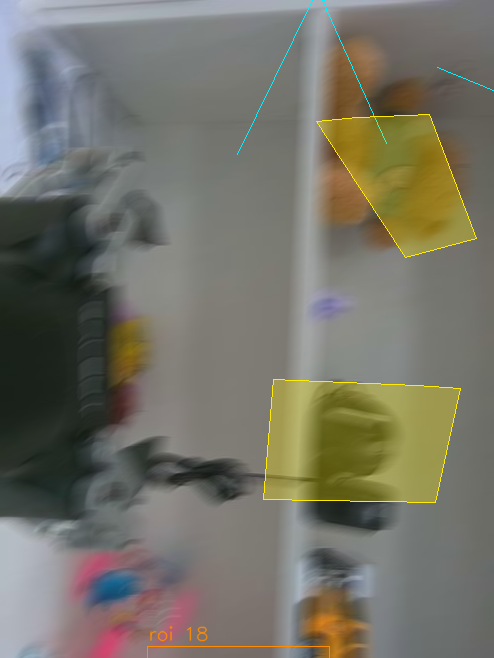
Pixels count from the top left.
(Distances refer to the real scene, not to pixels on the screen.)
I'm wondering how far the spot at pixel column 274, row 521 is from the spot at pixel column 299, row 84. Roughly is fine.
0.67 m.

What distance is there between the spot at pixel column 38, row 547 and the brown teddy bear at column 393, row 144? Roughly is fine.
0.71 m.

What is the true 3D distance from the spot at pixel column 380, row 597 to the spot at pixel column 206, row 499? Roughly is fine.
0.32 m.

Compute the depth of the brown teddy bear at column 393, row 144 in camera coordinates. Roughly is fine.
0.52 m.

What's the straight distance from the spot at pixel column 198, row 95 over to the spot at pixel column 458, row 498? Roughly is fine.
0.73 m.

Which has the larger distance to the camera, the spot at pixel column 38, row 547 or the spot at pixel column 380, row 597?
The spot at pixel column 380, row 597.

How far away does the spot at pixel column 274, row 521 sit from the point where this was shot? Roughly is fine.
0.66 m.

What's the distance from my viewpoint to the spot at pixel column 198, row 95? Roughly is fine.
0.59 m.

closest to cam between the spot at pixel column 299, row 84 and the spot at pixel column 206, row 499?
The spot at pixel column 299, row 84.

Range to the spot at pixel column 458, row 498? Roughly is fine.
0.62 m.

